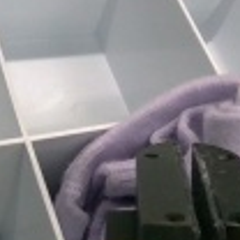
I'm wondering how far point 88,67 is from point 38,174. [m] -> 0.104
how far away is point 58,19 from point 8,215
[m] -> 0.093
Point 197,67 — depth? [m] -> 0.157
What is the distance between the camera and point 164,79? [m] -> 0.175
